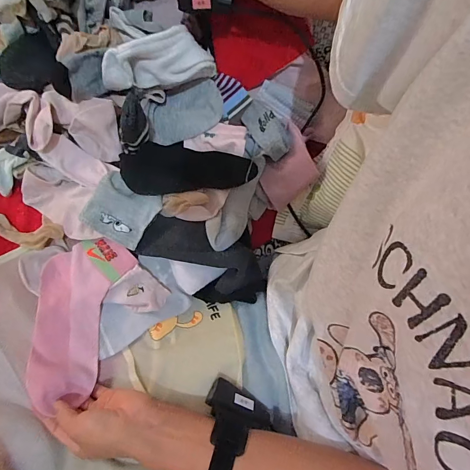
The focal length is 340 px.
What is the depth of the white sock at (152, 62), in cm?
43.9
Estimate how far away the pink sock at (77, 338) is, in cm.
44.5
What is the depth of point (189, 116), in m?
0.495
